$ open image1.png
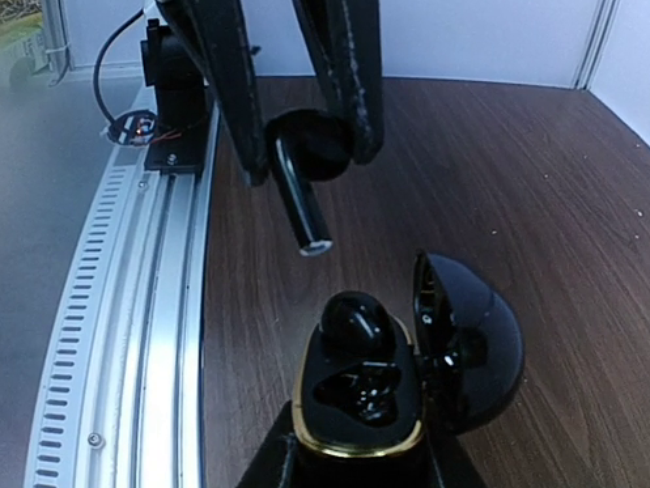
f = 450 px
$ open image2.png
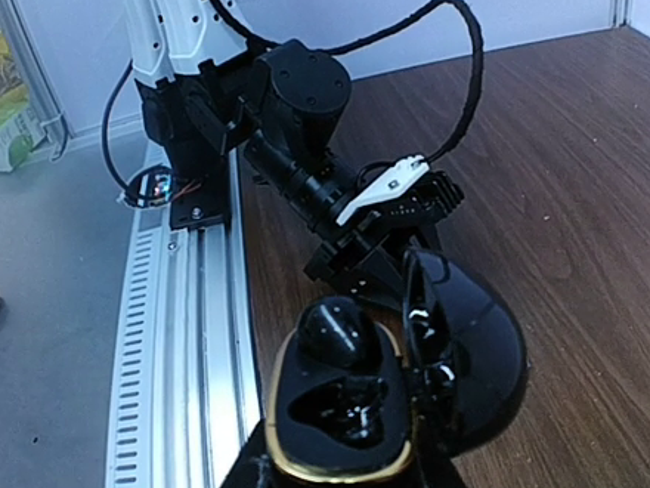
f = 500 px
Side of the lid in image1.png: right.
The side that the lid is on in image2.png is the right.
